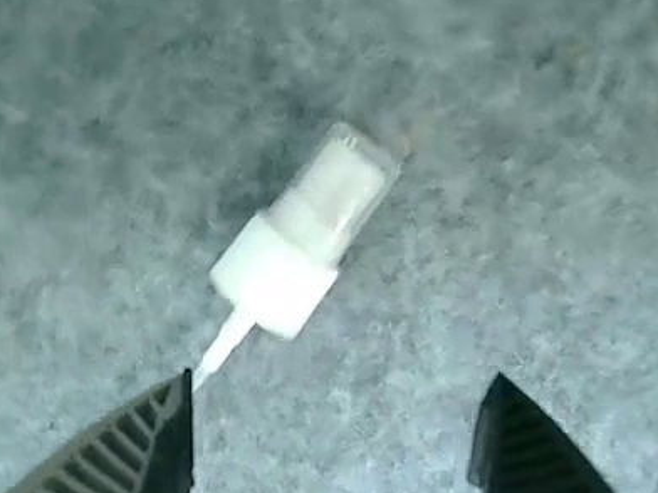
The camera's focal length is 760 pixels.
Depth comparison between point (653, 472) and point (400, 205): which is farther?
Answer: point (653, 472)
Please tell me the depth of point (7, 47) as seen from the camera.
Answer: 0.155 m
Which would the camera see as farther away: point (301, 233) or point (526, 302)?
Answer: point (526, 302)
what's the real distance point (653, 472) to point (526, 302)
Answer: 0.069 m
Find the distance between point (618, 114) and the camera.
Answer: 0.181 m
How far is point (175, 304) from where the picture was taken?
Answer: 0.179 m
